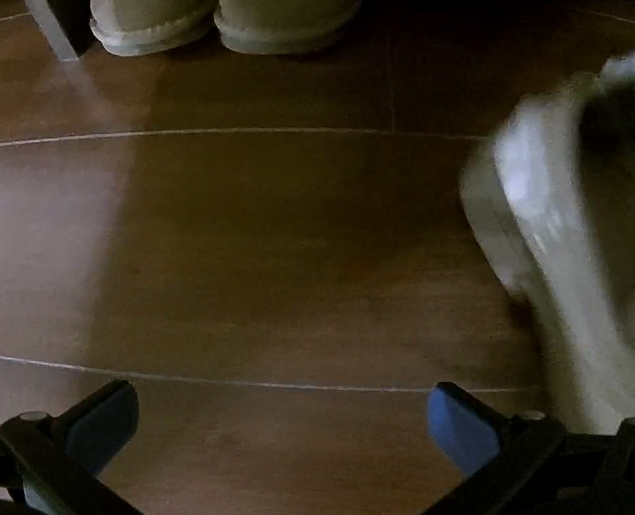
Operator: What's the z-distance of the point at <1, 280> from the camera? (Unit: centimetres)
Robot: 26.4 cm or so.
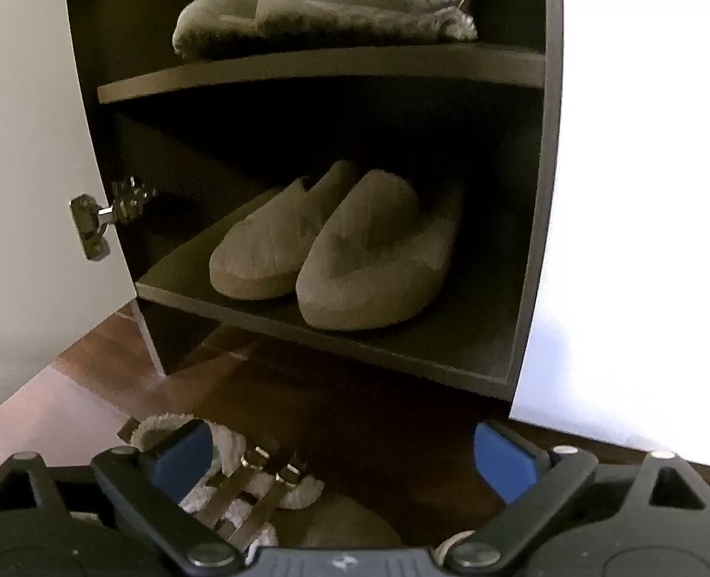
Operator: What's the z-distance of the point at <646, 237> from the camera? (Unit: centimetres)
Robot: 19.4 cm or so.
